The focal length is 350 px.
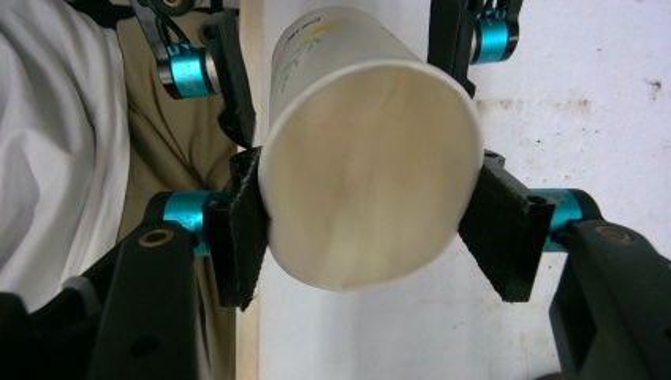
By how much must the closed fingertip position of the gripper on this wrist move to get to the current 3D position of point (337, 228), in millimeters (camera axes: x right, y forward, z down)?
(-8, 3, 7)

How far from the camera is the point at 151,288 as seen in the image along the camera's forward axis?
0.057 meters

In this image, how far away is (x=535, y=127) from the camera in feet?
0.728

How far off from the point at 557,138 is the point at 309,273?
0.203m

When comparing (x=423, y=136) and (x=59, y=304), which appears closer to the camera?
(x=59, y=304)

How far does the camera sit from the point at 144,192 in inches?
11.76

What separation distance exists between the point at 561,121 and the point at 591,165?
3.4cm

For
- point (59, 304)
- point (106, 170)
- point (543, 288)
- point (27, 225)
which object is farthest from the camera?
point (106, 170)

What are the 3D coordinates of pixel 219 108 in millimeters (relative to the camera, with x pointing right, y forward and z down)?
(-107, 318, -75)

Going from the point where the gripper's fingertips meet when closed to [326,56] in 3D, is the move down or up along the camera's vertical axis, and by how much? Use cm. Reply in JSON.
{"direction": "up", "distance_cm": 3.7}

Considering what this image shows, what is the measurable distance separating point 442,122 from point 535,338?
0.187 meters

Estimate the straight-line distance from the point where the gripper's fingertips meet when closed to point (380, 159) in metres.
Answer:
0.029

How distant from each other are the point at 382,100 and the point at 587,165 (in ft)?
0.547

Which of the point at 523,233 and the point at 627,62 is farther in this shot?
the point at 627,62

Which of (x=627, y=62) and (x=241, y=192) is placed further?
(x=627, y=62)

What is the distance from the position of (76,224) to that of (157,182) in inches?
2.63

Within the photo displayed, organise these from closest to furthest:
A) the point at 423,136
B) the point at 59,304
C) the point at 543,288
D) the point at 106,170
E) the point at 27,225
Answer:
the point at 59,304 → the point at 423,136 → the point at 543,288 → the point at 27,225 → the point at 106,170

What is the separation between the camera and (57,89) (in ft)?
0.867

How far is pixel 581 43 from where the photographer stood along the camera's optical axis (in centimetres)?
22.7

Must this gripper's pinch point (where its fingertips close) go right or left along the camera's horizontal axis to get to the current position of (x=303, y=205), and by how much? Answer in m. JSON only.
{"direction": "left", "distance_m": 0.019}

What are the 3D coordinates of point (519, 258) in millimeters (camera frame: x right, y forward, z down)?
(43, 79, 16)

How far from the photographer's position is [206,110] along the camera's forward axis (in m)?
0.317

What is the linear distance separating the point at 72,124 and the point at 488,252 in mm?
298

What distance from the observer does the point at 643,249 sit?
0.065 metres

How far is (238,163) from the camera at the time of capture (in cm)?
9.1

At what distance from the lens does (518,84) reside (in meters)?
0.224

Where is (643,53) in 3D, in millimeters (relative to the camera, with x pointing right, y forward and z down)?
(204, 227, -91)
